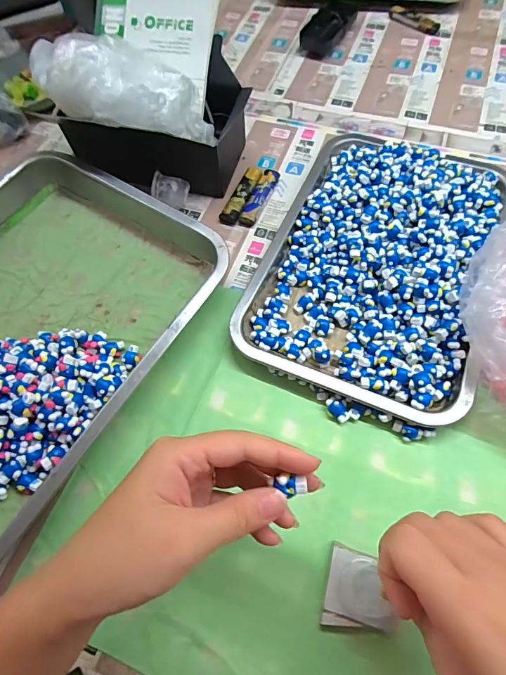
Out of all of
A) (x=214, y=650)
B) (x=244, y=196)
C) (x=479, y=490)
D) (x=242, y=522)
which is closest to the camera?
(x=242, y=522)

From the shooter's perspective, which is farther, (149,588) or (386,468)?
(386,468)

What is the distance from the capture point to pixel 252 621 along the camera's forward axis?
263mm

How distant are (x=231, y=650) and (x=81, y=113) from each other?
1.542ft

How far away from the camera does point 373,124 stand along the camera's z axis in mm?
497

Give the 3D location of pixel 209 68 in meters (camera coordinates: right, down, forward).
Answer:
(-0.048, -0.297, 0.434)

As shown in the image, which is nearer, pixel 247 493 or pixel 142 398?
pixel 247 493

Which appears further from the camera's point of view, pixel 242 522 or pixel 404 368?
pixel 404 368

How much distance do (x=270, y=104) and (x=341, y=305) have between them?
0.330m

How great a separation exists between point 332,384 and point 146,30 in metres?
0.428

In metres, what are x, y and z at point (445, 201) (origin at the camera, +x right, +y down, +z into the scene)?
(0.188, -0.133, 0.383)

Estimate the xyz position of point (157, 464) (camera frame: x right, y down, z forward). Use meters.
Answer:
(-0.049, 0.065, 0.200)

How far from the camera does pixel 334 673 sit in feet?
0.827

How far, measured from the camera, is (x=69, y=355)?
345 mm

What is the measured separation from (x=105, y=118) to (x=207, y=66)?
0.131 m

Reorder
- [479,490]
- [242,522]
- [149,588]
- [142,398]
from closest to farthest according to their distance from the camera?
[149,588]
[242,522]
[479,490]
[142,398]

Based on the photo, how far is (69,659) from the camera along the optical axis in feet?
0.676

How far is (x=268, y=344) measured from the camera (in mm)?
344

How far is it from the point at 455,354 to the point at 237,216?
10.22 inches

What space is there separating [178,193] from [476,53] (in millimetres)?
479

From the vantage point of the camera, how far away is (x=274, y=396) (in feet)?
1.123

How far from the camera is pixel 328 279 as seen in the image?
1.239ft

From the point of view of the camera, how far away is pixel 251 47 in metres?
0.588
